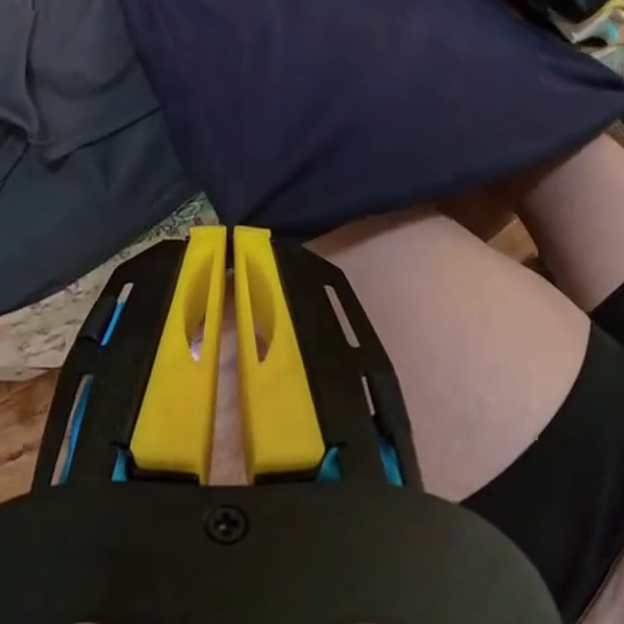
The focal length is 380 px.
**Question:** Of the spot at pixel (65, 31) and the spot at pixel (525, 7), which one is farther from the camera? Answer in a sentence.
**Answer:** Of the spot at pixel (525, 7) and the spot at pixel (65, 31), the one with the larger depth is the spot at pixel (525, 7).

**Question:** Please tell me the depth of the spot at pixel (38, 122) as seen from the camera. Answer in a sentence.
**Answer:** Relative to the camera, the spot at pixel (38, 122) sits at a depth of 19.2 centimetres.

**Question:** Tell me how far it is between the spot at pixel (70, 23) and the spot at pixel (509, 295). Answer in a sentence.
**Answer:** The 3D distance between the spot at pixel (70, 23) and the spot at pixel (509, 295) comes to 41.1 centimetres.

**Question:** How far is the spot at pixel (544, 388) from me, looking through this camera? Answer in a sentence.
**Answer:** The distance between the lens and the spot at pixel (544, 388) is 21.5 centimetres.

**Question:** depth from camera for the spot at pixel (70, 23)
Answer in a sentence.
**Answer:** The camera depth at the spot at pixel (70, 23) is 21.1 centimetres.

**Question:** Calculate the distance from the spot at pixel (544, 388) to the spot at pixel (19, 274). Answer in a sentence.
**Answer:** The actual distance between the spot at pixel (544, 388) and the spot at pixel (19, 274) is close to 36.9 centimetres.

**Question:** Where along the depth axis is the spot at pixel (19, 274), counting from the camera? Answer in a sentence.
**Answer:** Seen from the camera, the spot at pixel (19, 274) lies at a depth of 22.7 centimetres.

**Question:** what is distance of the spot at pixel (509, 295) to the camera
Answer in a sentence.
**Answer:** From where the picture was taken, the spot at pixel (509, 295) is about 24.6 centimetres away.

